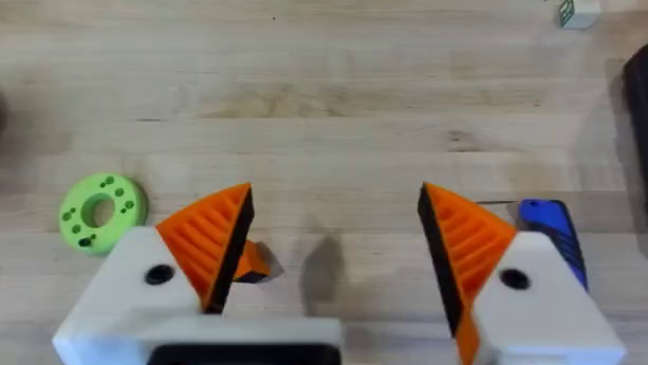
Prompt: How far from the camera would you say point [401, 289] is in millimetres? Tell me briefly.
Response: 401 mm or so.

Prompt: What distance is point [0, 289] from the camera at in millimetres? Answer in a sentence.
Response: It's 424 mm away.

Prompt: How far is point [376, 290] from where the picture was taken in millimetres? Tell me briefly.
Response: Estimated at 402 mm.

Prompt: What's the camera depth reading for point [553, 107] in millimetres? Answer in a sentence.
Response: It's 444 mm away.

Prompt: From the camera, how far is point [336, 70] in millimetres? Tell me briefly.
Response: Depth: 473 mm.

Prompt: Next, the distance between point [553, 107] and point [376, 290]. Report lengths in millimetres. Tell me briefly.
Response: Close to 292 mm.

